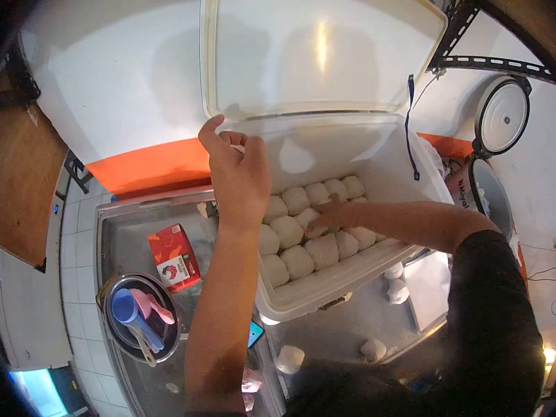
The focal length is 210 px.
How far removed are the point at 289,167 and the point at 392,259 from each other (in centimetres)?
32.3

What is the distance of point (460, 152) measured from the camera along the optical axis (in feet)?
2.978

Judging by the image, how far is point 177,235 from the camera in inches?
21.42

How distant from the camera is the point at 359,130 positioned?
46.6cm

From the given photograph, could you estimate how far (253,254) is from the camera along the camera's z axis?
0.776 feet

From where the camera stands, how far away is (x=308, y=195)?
62.8 centimetres

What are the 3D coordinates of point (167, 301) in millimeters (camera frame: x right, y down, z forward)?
(-288, 237, 459)

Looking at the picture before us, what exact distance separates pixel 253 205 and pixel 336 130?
323 millimetres

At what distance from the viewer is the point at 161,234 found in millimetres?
537

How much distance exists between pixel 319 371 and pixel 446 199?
1.951 ft

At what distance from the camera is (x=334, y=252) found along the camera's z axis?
50.4 centimetres

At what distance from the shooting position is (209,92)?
279 mm

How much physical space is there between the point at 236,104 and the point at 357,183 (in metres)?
0.488

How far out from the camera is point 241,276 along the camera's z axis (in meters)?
0.224

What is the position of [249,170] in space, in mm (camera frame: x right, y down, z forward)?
(-30, -40, 222)

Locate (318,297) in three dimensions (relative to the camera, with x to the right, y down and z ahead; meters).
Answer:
(0.053, 0.119, 0.266)
